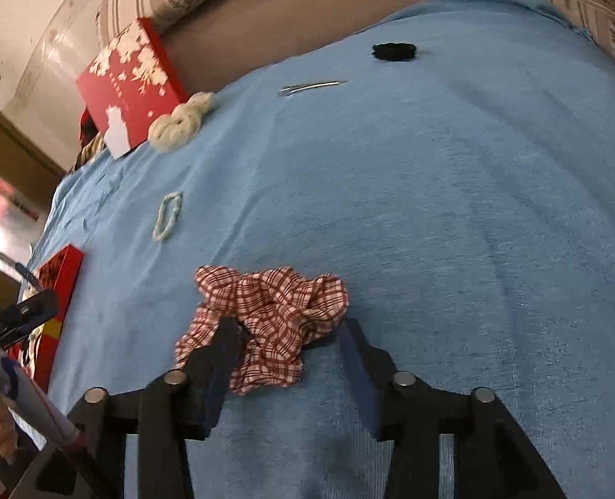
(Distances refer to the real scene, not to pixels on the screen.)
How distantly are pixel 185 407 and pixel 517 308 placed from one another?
136 millimetres

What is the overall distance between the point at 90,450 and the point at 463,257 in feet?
0.53

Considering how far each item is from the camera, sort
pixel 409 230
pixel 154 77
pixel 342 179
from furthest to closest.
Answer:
pixel 154 77
pixel 342 179
pixel 409 230

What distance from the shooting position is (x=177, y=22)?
1.198 ft

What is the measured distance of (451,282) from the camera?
12.2 cm

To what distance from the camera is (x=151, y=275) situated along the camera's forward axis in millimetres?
228

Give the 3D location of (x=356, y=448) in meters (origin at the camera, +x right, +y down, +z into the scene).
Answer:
(0.024, 0.088, 0.100)

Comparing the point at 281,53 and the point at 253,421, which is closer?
the point at 253,421

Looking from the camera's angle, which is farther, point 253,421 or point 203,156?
point 203,156

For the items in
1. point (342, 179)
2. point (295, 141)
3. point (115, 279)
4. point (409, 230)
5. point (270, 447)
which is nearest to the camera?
point (270, 447)

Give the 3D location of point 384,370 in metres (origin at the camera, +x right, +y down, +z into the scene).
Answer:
(0.026, 0.039, 0.083)

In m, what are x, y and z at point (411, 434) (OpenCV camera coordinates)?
(0.027, 0.046, 0.056)

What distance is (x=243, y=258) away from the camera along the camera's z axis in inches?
7.46

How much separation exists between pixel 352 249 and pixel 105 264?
30.2 cm

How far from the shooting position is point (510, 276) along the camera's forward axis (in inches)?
4.24

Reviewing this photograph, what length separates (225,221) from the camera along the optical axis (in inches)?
8.59

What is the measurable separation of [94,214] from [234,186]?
1.183 feet

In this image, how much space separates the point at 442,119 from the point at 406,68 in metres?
0.09

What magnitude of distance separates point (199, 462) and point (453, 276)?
17.4 cm

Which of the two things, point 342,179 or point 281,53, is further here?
point 281,53

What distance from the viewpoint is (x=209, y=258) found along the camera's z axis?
20.5 cm

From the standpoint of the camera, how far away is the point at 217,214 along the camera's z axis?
22.7 cm

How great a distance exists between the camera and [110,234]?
0.31m
